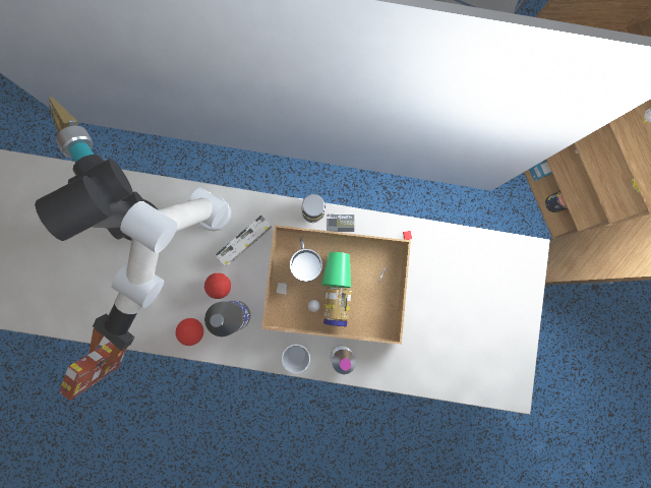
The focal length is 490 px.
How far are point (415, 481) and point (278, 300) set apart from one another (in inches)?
43.59

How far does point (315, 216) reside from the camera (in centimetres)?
138.9

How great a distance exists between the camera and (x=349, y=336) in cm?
142.1

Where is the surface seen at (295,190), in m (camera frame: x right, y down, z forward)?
(-0.131, -0.232, 2.140)

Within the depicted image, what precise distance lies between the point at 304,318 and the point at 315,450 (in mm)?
843

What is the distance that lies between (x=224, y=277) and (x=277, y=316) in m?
0.197

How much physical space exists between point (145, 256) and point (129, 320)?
0.210 meters

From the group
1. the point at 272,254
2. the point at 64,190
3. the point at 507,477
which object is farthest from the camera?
the point at 507,477

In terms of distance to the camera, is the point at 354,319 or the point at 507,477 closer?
the point at 354,319

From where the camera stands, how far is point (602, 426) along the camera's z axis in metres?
2.076

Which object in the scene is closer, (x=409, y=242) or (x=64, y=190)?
(x=64, y=190)

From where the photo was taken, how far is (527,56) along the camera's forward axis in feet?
3.489

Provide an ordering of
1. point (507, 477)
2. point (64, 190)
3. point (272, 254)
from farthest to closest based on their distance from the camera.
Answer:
point (507, 477) > point (272, 254) > point (64, 190)

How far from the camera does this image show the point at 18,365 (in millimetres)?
2025

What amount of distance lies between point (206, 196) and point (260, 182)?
0.796 m

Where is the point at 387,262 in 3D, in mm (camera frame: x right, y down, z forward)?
(186, 57, 1495)

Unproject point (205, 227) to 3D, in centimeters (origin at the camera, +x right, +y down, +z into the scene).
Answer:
(-35.5, -5.0, 145.6)

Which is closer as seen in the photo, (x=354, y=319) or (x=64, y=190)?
(x=64, y=190)

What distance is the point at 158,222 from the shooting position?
1044 mm

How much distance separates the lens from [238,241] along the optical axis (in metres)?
1.453

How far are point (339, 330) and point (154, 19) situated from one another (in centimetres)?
95.8

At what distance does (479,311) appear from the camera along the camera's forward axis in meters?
1.491

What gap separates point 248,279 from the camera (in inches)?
58.23
